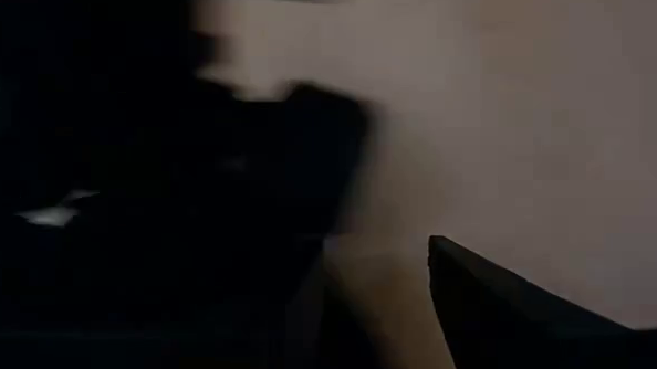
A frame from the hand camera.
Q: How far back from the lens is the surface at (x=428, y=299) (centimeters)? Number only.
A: 15.6
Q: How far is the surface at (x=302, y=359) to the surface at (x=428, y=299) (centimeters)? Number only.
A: 9.6
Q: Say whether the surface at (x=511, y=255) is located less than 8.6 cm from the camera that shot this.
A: No
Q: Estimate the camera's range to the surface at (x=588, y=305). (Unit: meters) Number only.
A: 0.136
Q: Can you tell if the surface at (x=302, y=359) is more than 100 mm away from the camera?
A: No
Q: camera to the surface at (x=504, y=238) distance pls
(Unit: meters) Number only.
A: 0.152
